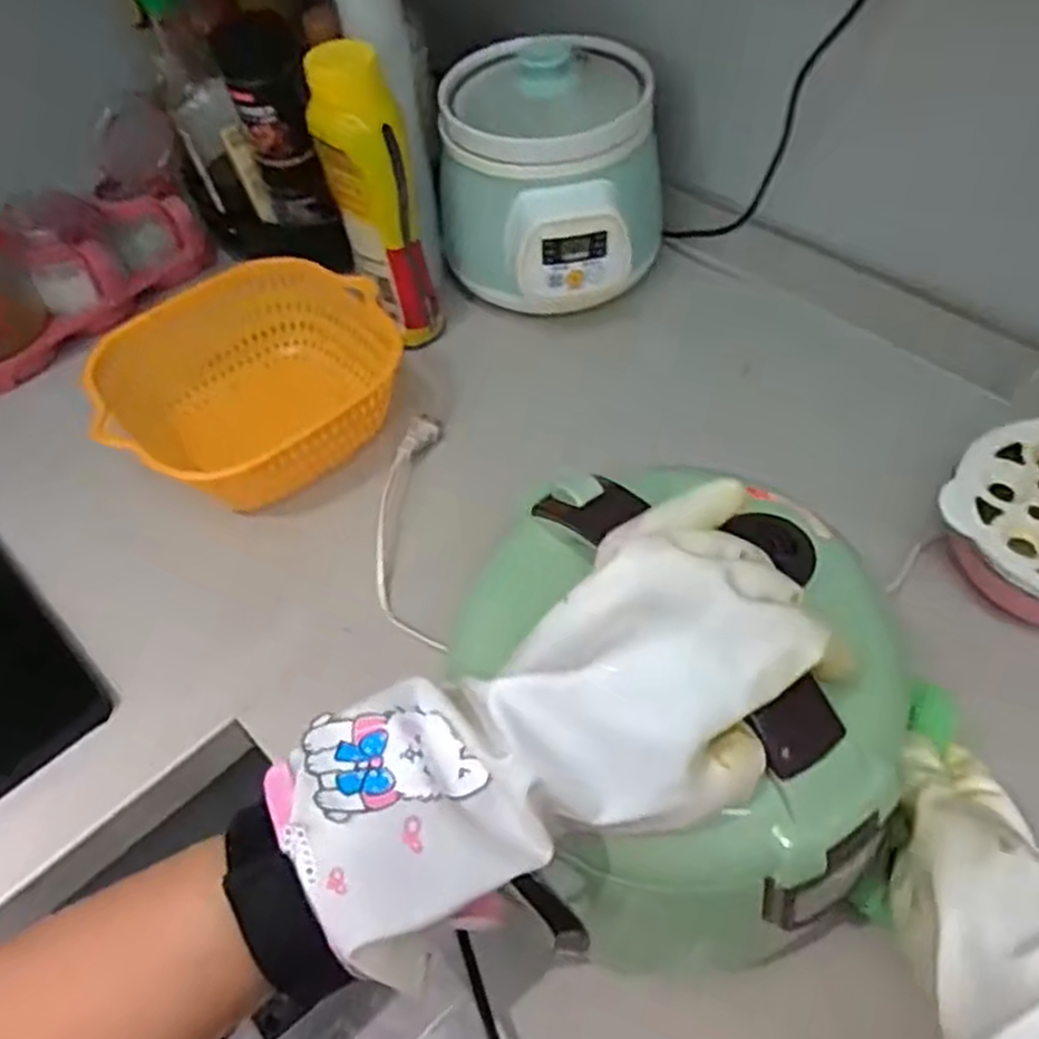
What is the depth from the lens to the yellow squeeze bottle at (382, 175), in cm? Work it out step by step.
Opposite edges: (326, 40), (429, 341)
Actual size across the view ≈ 26.4 cm
Apparent size = √((429 − 326)² + (341 − 40)²) = 318 px
Focal length ≈ 860 px
Distance from the camera = focal length × actual size / apparent size = 860 × 26.4 / 318 = 71.4 cm
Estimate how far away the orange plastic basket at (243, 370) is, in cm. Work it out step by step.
Opposite edges: (82, 374), (398, 372)
Actual size across the view ≈ 26.8 cm
Apparent size = √((398 − 82)² + (374 − 372)²) = 316 px
Distance from the camera = focal length × actual size / apparent size = 860 × 26.8 / 316 = 72.9 cm
